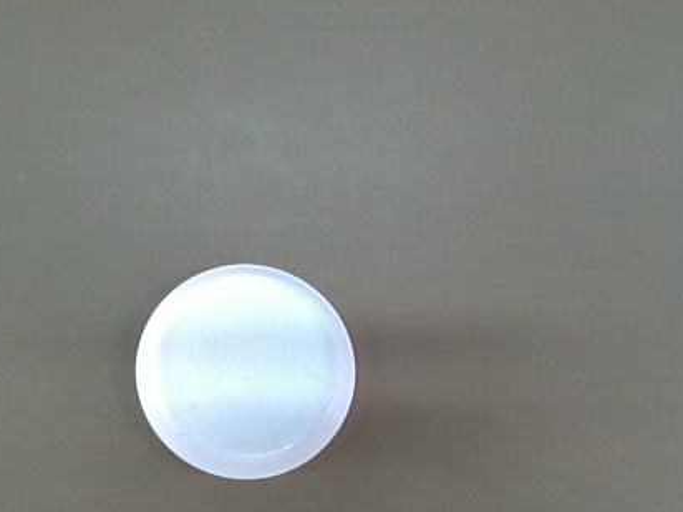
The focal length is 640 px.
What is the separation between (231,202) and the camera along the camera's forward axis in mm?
543

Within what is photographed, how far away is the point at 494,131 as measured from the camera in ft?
1.822

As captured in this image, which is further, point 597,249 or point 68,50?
point 597,249

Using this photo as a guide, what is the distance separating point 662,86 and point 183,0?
40.4 cm

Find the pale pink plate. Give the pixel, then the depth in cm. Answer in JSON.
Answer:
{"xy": [244, 370], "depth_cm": 54.6}

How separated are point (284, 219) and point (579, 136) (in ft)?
0.844

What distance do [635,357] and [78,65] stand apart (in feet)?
1.761

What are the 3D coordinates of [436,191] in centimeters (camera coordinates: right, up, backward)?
(7.9, 5.4, -55.4)

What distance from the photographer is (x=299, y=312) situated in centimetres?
54.4

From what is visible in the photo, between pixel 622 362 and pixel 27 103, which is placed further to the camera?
pixel 622 362

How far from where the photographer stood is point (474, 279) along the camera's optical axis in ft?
1.834

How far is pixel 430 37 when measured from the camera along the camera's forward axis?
0.549 meters

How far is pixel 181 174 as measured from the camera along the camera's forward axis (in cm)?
53.9

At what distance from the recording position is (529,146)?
21.95 inches

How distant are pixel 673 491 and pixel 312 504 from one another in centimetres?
32.4

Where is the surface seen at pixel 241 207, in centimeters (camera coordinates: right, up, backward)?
(-8.6, 4.0, -54.4)

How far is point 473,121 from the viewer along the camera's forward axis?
554 mm
